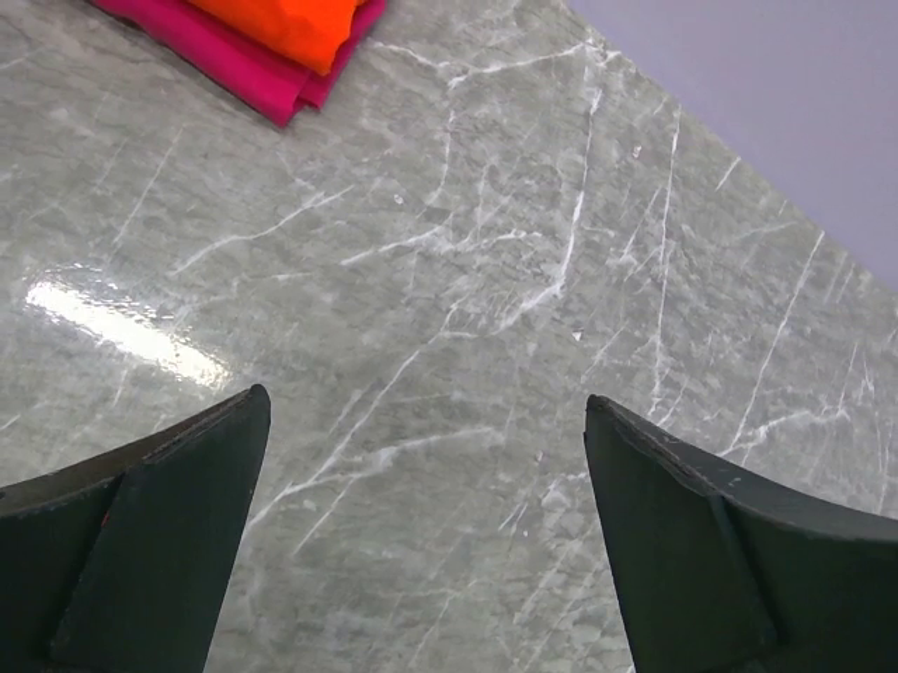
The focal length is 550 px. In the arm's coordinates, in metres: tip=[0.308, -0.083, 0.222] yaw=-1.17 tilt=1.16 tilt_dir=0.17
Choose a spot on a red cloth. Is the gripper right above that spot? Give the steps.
Red cloth: at (267, 80)
Where the gripper would land: (273, 435)
Gap right in the picture ≈ -0.027 m
Gap up in the picture ≈ 0.215 m
Picture right, in the arm's axes = (cos(yaw), sin(yaw)) = (cos(-1.17), sin(-1.17)) = (0.390, -0.921)
Picture up, in the arm's axes = (-sin(yaw), cos(yaw)) = (0.921, 0.390)
Move = gap right × picture right + gap up × picture up = -0.027 × (0.390, -0.921) + 0.215 × (0.921, 0.390) = (0.187, 0.109) m
Target = tip + move = (0.308, -0.083) + (0.187, 0.109) = (0.495, 0.026) m
Distance to move = √(0.187² + 0.109²) = 0.216 m
Lined up (within 0.02 m)? 0.216 ≥ 0.02, so no
